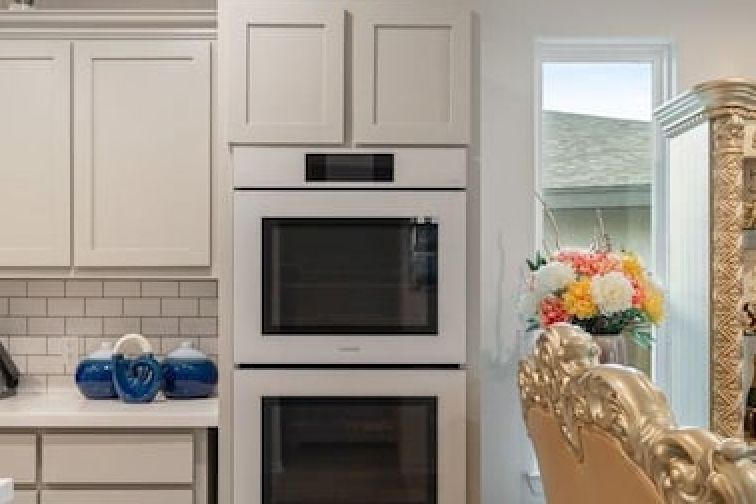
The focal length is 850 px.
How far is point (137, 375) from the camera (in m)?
2.820
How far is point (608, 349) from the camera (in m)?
2.725
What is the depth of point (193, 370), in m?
2.945
